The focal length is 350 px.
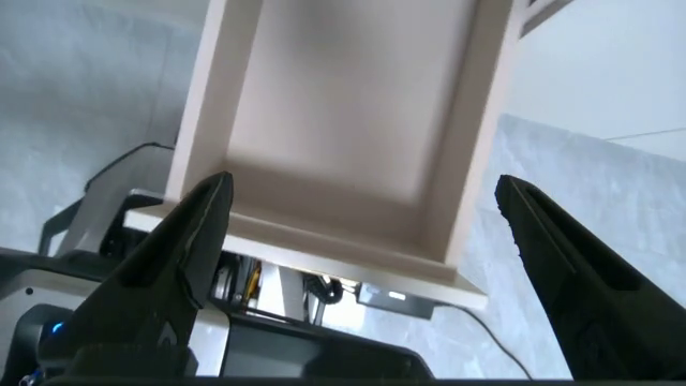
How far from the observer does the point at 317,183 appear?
0.543 metres

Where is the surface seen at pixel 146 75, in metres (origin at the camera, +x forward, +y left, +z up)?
(0.855, 0.479, 0.287)

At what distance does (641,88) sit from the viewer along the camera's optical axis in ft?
1.619

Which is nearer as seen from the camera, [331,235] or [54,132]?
[331,235]

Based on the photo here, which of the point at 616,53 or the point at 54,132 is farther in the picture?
the point at 54,132

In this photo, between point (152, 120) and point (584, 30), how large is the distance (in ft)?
2.887

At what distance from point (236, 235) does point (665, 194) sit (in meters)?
1.116

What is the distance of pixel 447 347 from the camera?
2.959 ft

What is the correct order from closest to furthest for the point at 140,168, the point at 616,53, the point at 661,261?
the point at 616,53
the point at 140,168
the point at 661,261

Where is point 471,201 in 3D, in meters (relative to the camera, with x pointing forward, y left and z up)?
(0.409, -0.152, -0.010)

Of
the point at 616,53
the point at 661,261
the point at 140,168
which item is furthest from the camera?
the point at 661,261

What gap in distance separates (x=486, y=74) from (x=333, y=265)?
30.1cm

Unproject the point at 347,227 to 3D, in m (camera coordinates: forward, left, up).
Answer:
(0.545, -0.010, -0.055)

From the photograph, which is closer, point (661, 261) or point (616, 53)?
point (616, 53)

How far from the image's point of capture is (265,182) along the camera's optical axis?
541 mm

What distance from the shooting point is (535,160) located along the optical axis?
34.73 inches

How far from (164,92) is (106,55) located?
16.6cm

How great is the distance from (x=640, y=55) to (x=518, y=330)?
729 mm

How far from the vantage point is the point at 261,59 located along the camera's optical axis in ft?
1.752

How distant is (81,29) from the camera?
2.768 feet

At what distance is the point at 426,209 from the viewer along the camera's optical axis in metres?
0.537

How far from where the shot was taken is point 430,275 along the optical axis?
40.3cm

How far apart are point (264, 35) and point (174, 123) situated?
45.6 cm
